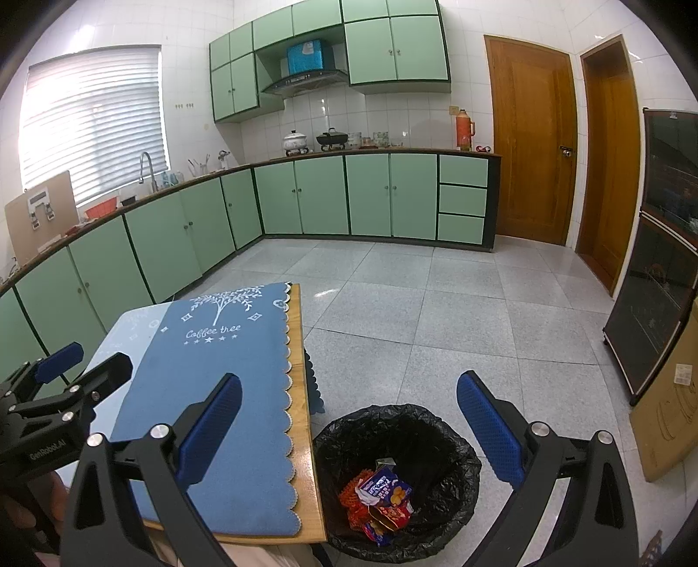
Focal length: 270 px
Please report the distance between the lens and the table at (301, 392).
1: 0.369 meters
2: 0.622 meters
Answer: 1: 0.369 meters
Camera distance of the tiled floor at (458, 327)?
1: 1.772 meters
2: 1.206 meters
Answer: 2: 1.206 meters
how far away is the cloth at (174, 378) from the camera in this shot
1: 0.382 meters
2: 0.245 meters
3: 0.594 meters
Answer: 1: 0.382 meters
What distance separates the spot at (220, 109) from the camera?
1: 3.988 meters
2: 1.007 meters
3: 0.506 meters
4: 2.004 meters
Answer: 4: 2.004 meters
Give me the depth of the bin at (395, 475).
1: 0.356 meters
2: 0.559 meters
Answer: 2: 0.559 meters
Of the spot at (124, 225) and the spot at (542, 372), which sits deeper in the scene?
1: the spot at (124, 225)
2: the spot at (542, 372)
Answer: 1: the spot at (124, 225)
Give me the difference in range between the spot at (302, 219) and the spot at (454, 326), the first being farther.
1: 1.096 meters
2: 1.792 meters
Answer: 1: 1.096 meters
